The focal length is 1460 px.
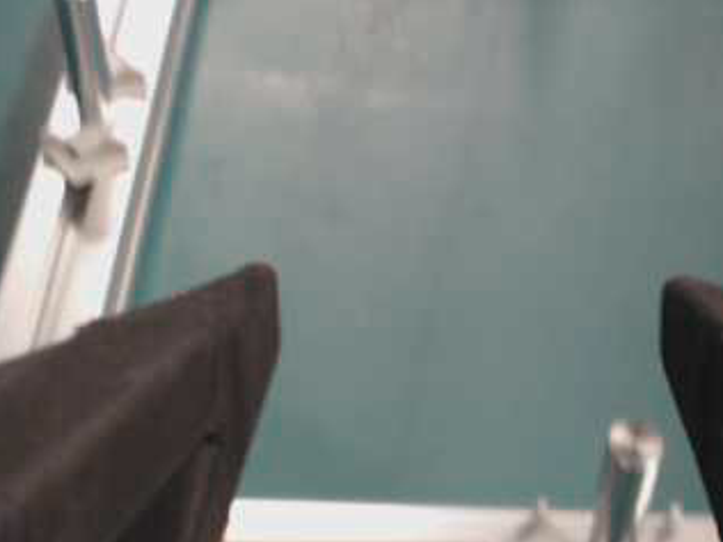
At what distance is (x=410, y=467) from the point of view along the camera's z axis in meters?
0.406

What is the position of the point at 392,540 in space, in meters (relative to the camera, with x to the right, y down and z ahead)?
(0.008, 0.066, 0.360)

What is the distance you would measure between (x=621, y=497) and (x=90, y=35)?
20.7cm

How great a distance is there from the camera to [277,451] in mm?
410

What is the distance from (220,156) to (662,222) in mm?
147

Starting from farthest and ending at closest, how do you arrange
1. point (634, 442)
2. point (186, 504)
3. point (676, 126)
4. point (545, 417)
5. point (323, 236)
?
point (676, 126)
point (323, 236)
point (545, 417)
point (634, 442)
point (186, 504)

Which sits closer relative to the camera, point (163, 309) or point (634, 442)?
point (163, 309)

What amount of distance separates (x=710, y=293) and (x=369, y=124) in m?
0.355

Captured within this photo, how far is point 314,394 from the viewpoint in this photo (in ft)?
1.387

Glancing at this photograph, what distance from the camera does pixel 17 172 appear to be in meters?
0.482

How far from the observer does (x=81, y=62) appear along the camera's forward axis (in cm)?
43.3

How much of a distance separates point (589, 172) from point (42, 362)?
1.218 feet

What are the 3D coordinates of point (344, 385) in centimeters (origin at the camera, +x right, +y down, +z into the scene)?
(-0.5, 3.3, 42.5)

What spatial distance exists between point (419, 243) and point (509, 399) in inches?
2.59

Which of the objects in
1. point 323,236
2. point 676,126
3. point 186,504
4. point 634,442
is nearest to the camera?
point 186,504

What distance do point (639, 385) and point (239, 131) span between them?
16.4 centimetres

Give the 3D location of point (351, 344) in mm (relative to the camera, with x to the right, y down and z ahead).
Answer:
(-3, 22, 435)

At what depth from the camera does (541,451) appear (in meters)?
0.409

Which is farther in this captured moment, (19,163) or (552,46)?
(552,46)

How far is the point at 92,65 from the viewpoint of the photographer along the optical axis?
0.435 m

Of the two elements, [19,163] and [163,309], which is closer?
[163,309]

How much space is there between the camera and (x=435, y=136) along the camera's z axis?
494 millimetres

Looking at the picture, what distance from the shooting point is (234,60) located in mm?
520
